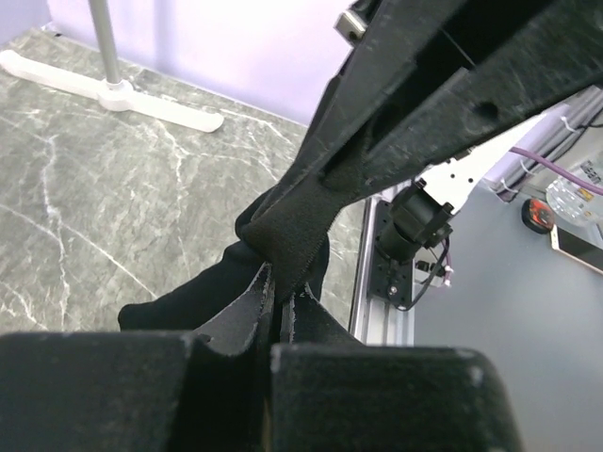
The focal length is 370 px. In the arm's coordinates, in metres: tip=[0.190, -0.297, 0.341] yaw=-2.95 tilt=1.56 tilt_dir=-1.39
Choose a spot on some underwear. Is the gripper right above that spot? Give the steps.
Underwear: at (294, 226)
Where the gripper would land: (285, 272)
Gap right in the picture ~ -0.005 m, ignoring height (the point only appears right of the landing spot because of the viewpoint)
Gap up in the picture ~ -0.003 m
Picture right, in the arm's axes = (cos(yaw), sin(yaw)) = (cos(-2.95), sin(-2.95)) = (-0.982, -0.190)
Picture up, in the arm's axes = (-sin(yaw), cos(yaw)) = (0.190, -0.982)
Move = gap right * picture right + gap up * picture up = -0.005 * (-0.982, -0.190) + (-0.003) * (0.190, -0.982) = (0.004, 0.004) m
Goal = tip + move = (0.190, -0.297) + (0.004, 0.004) = (0.194, -0.293) m
Distance to move = sqrt(0.004**2 + 0.004**2) = 0.006 m
Lined up (within 0.02 m)? 0.006 < 0.02, so yes
